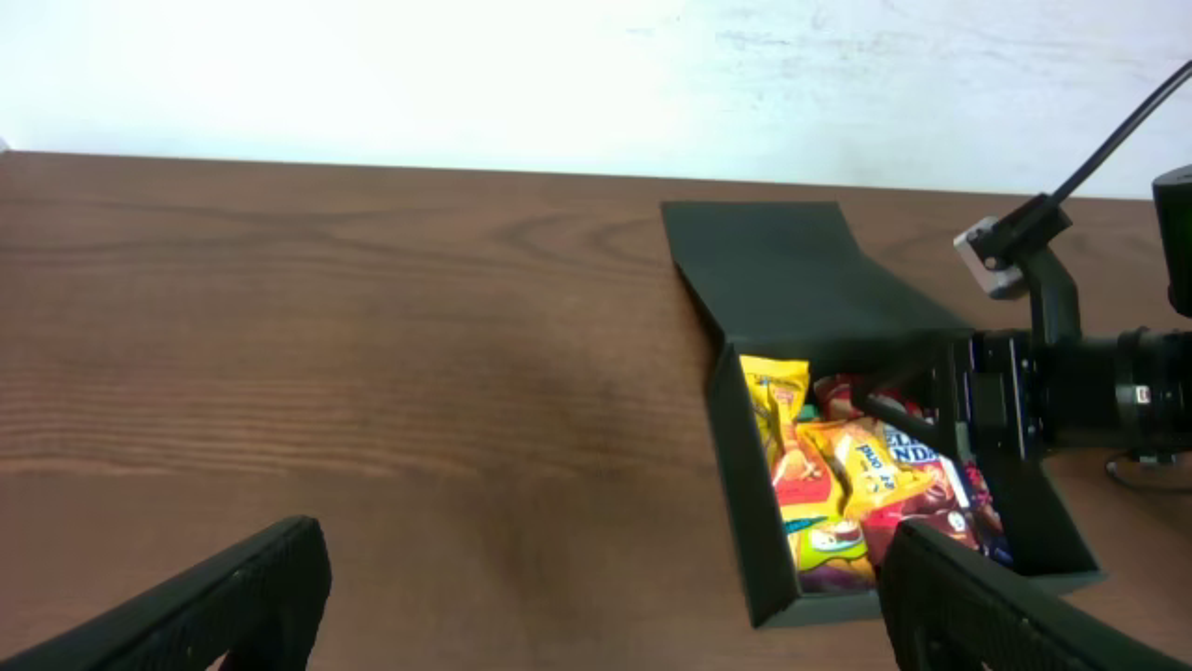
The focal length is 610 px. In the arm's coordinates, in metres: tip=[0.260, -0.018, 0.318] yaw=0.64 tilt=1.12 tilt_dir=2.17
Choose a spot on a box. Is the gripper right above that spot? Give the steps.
Box: at (796, 299)
Going straight down, the gripper lands: below the image
Error right in the image ≈ 0.189 m
Error up in the image ≈ 0.306 m
Image right, in the arm's axes = (cos(yaw), sin(yaw)) = (cos(0.64), sin(0.64)) = (0.802, 0.597)
Image up, in the arm's axes = (-sin(yaw), cos(yaw)) = (-0.597, 0.802)
Move = error right × image right + error up × image up = 0.189 × (0.802, 0.597) + 0.306 × (-0.597, 0.802) = (-0.031, 0.358) m
New position = tip + move = (0.260, -0.018) + (-0.031, 0.358) = (0.229, 0.340) m
Length of the move = √((-0.031)² + 0.358²) = 0.359 m
Lined up (within 0.02 m)? 0.359 ≥ 0.02, so no
